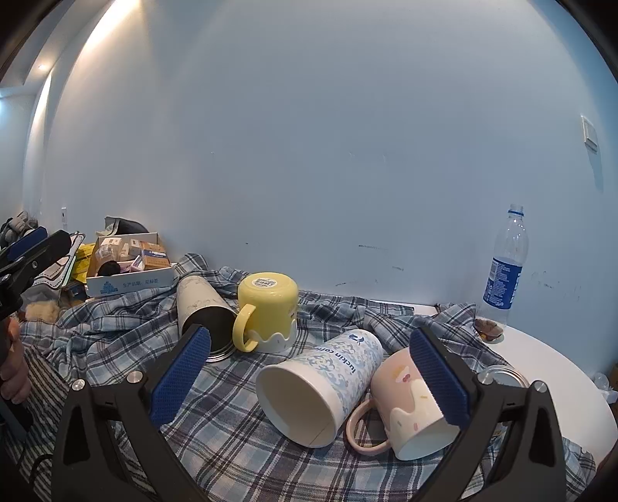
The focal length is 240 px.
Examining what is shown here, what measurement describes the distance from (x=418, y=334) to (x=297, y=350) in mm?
255

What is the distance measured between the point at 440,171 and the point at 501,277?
23.5 cm

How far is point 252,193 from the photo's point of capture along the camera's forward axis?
1.608ft

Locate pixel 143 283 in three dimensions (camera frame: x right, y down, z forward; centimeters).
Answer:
(-31.3, 4.8, 37.0)

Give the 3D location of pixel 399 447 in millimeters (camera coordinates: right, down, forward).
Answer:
(72, 148, 130)

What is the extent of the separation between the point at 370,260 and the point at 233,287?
0.284 metres

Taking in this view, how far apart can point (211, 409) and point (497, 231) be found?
1.952 feet

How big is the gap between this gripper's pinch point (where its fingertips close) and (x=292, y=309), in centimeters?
18.9

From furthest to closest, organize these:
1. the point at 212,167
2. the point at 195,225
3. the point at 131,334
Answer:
the point at 195,225 > the point at 212,167 > the point at 131,334

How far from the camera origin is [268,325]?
0.299 metres

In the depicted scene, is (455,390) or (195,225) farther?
(195,225)

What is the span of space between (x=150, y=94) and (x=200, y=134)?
0.967 feet

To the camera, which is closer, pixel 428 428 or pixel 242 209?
pixel 428 428

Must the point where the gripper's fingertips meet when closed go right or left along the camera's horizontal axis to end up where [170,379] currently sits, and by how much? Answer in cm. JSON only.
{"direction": "left", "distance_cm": 5.0}

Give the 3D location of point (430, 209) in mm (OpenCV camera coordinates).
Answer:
(245, -96, 422)

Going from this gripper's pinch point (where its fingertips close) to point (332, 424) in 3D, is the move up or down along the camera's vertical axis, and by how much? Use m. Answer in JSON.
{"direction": "down", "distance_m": 0.091}

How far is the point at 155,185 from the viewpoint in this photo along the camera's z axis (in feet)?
1.764

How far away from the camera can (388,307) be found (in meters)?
0.455

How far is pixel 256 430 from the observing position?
0.185m

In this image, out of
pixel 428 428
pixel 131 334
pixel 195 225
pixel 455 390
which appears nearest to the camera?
pixel 455 390

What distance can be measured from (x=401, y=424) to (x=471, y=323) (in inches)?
11.20

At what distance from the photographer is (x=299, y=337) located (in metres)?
0.352

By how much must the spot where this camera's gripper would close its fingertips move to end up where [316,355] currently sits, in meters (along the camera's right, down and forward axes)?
(0.007, 0.050, 0.070)

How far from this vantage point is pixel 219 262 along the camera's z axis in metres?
0.549

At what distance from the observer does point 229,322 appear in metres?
0.292

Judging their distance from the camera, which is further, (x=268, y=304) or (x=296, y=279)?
(x=296, y=279)

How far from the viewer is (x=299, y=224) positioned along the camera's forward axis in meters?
0.488
